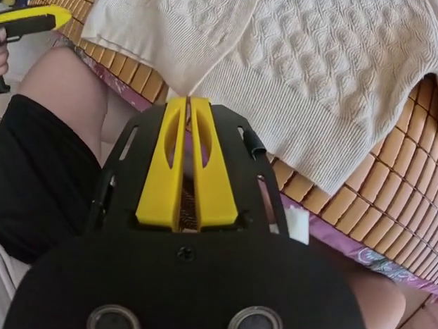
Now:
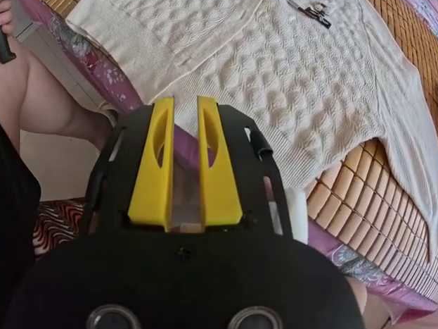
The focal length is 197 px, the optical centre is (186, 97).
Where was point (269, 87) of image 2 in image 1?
[301, 50]
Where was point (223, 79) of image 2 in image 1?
[245, 56]
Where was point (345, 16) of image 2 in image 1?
out of view
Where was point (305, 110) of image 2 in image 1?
[347, 72]
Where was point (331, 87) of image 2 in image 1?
[375, 33]
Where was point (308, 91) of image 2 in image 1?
[348, 47]
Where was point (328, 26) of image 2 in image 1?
out of view
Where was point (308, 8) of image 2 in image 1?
out of view
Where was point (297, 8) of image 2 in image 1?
out of view
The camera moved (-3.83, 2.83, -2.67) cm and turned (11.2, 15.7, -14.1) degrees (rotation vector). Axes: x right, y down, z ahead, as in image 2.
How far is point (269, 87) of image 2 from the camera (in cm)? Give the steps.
In image 1: (301, 50)
Lens distortion: too large to triangulate
Estimated depth ≈ 24.4 cm
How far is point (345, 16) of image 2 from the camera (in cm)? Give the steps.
In image 1: out of view, so can't triangulate
Estimated depth ≈ 32.4 cm
